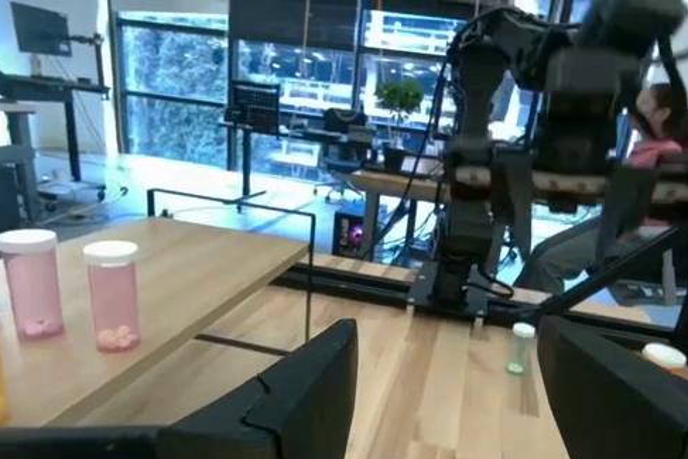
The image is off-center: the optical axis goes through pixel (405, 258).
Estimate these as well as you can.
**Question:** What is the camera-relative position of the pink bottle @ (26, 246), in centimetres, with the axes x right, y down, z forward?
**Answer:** (-21.4, -0.7, 25.5)

